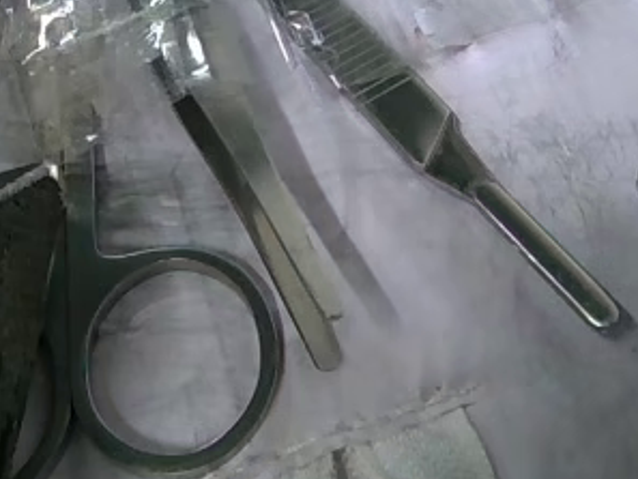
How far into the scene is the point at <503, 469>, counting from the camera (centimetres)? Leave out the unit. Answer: 9.2
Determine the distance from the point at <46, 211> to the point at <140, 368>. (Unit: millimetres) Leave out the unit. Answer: 21
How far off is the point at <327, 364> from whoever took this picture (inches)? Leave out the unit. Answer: 3.9
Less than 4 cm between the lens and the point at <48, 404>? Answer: no
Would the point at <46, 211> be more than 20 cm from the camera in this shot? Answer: no
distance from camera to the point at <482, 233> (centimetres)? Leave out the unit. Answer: 10.7
